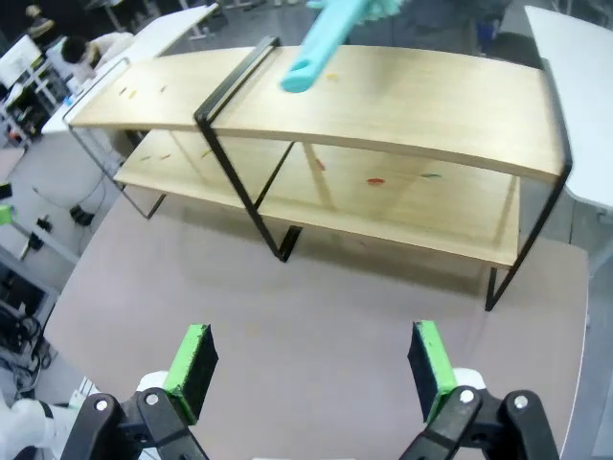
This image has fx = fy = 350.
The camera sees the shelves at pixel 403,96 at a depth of 1.2 ft.
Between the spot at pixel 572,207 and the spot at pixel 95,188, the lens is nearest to the spot at pixel 572,207.
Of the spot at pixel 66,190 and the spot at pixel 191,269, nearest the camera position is the spot at pixel 191,269.
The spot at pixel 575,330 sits 1.5 ft from the camera.
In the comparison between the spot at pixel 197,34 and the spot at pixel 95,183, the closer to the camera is the spot at pixel 95,183.
